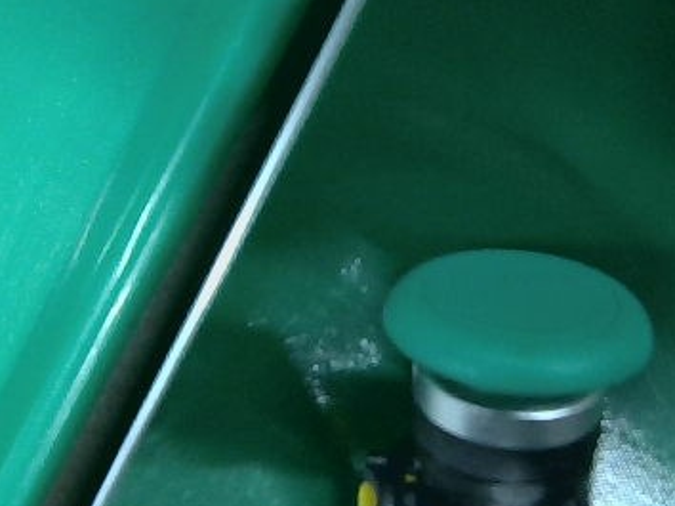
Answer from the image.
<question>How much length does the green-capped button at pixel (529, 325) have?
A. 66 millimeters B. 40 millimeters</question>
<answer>B</answer>
